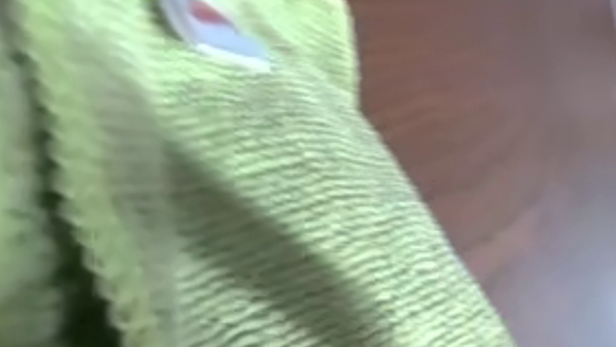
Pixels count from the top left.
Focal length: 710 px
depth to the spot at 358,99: 9.3 inches
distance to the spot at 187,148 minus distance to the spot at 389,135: -6.1 inches
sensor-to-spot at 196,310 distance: 3.4 inches
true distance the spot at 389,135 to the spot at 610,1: 27.4 inches
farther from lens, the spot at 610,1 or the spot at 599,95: The spot at 610,1
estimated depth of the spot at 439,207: 11.0 inches
